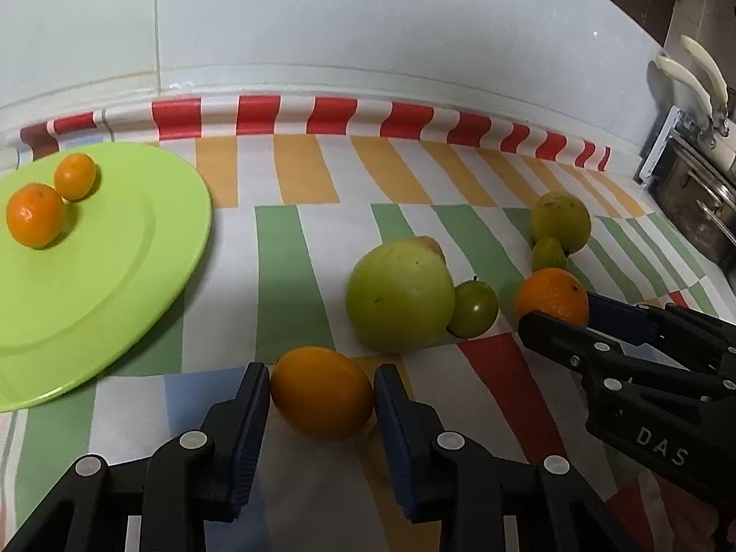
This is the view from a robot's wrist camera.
By the rule that equal-sized things look smaller with distance, which of two equal-sized objects at these positions would seem largest, the smooth orange fruit seen at (323, 395) or the yellow-green fruit seen at (558, 215)?
Answer: the smooth orange fruit
If the arm picks up objects in order from the left of the image to the right, which does it grab first, the large green fruit seen at (399, 292) or the yellow-green fruit seen at (558, 215)?
Answer: the large green fruit
Turn the photo upside down with a half-turn. Is the large green fruit seen at (399, 292) then to the right or left of the yellow-green fruit seen at (558, 215)?
Answer: right
